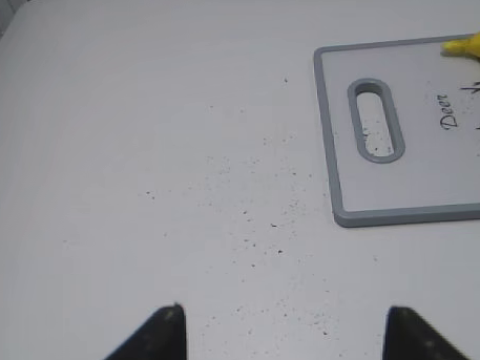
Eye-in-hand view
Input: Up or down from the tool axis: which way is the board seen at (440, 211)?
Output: Go down.
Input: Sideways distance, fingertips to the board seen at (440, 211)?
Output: Looks like 12.2 centimetres right.
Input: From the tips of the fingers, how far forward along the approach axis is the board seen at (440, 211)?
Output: Close to 26.1 centimetres.
